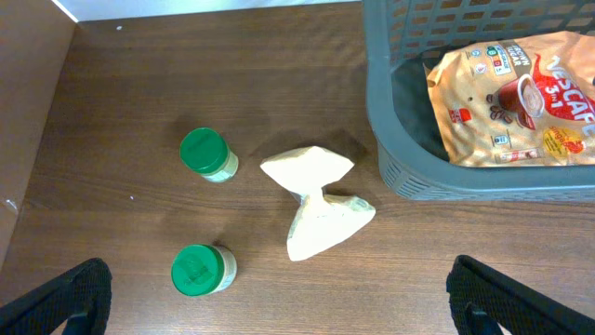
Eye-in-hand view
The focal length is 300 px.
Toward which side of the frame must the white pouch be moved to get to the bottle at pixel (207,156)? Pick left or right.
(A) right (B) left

B

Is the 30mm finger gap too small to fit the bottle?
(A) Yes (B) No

A

